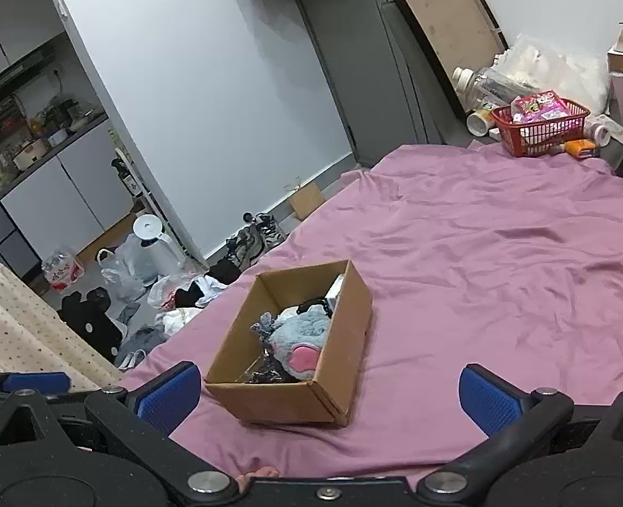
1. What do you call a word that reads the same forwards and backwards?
A word that reads the same in both directions is called a palindrome.
2. Could you estimate how far the purple bedsheet @ (534, 291) is from the camera? (in millimeters) A rough figure will do. Answer in JSON.
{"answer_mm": 444}
3. Estimate the true distance between the point at (412, 277) and the red basket @ (539, 128). (in millimeters) A rough figure will do. Answer in JSON.
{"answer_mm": 419}
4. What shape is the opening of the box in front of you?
The opening of the box is rectangular.
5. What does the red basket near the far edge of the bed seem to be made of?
Red plastic
6. What's the depth to the red basket @ (539, 128)? (in millimeters) A rough figure will do. Answer in JSON.
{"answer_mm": 670}
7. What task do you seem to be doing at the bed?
I seem to be putting soft items into a box on the bed or taking them out of it.
8. How far is it from the purple bedsheet @ (534, 291) over to the open cardboard box @ (285, 402)? (in millimeters) A rough figure will do. Answer in JSON.
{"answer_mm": 325}
